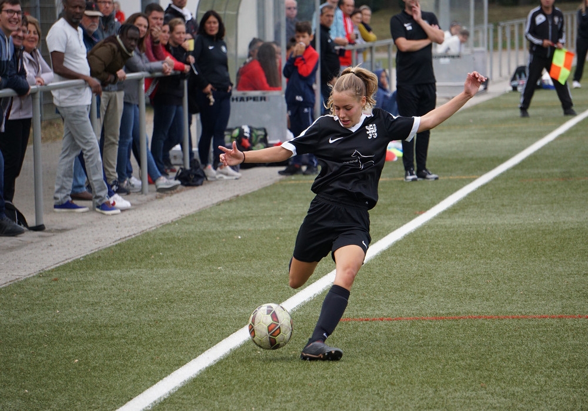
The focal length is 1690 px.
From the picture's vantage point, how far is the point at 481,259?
1402cm

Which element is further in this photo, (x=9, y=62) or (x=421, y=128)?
(x=9, y=62)

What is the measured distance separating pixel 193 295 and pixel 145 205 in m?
7.78

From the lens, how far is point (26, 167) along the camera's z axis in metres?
17.3

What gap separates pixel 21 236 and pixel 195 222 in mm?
2061

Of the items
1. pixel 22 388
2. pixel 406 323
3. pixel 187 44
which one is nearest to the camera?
pixel 22 388

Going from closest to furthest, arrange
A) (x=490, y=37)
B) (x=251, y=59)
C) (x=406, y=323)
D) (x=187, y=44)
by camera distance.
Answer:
1. (x=406, y=323)
2. (x=187, y=44)
3. (x=251, y=59)
4. (x=490, y=37)

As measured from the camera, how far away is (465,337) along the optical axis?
1014cm

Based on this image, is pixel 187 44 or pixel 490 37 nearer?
pixel 187 44

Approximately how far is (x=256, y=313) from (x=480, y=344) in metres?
1.32

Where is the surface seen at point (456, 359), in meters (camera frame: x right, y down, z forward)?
(0.90, 0.86, 9.40)

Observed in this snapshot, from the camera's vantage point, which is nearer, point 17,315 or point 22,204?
point 17,315

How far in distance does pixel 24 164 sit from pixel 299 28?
7.13 metres

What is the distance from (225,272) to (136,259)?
4.58 ft

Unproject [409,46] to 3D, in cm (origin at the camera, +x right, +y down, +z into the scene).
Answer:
(148, -203, 2164)

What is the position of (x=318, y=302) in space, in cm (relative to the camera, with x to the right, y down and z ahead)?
(17, 68, 1191)

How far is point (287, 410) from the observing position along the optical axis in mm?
8078

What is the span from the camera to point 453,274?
13141 mm

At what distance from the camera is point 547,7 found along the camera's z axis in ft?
114

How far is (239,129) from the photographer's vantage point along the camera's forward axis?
85.6 ft

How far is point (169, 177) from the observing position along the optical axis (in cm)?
2364

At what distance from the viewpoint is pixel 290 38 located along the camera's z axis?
2794 centimetres

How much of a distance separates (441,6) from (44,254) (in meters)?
34.3
